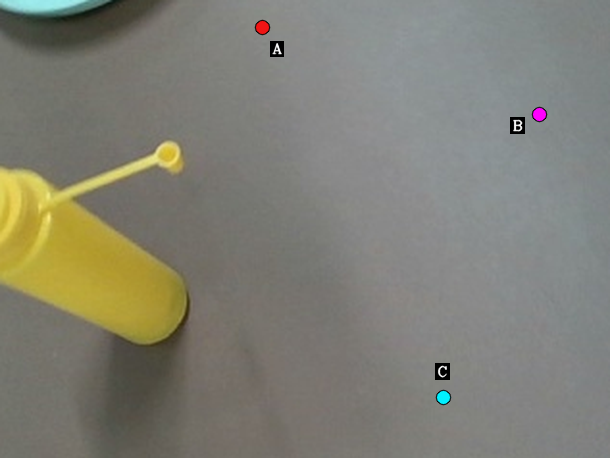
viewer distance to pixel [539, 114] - 40 centimetres.
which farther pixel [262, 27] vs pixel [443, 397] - Pixel [262, 27].
